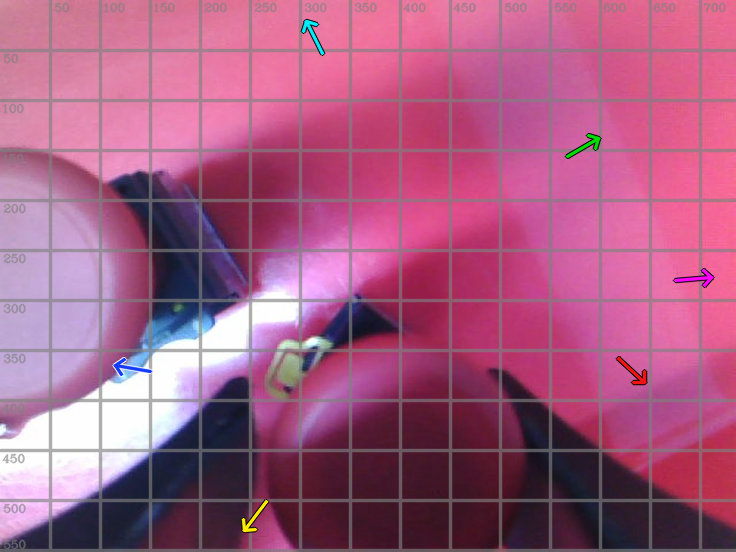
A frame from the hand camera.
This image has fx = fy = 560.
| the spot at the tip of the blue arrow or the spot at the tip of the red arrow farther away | the spot at the tip of the red arrow |
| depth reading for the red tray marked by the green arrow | 16.1 centimeters |
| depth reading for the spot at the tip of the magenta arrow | 16.6 centimeters |
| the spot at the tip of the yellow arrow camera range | 9.5 centimeters |
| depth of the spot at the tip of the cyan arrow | 15.7 centimeters |
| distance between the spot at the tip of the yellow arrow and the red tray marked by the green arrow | 13.4 centimeters |
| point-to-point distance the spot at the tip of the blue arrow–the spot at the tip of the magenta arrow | 16.1 centimeters |
